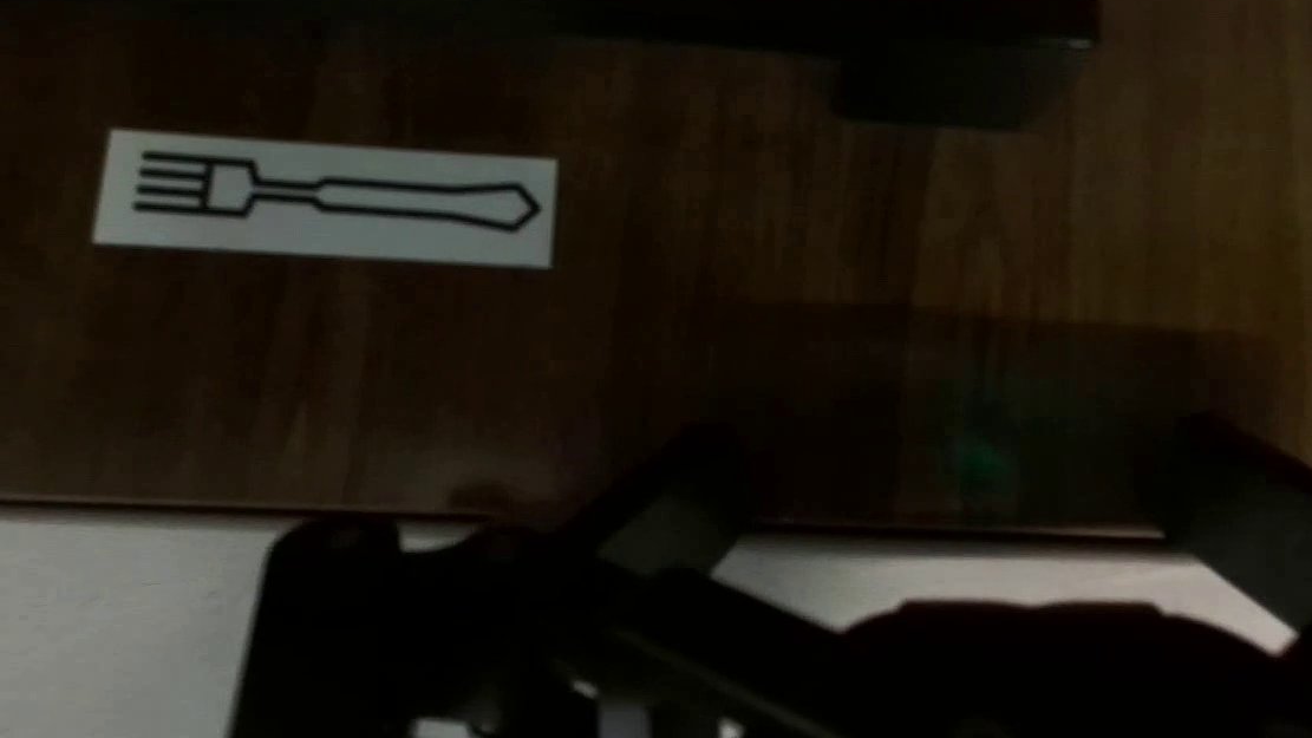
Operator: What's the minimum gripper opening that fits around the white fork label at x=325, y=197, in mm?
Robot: Close to 19 mm.
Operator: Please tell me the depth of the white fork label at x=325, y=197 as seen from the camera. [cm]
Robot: I'd estimate 14.3 cm.
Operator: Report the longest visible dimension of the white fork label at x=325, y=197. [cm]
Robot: Roughly 7.3 cm at its longest.
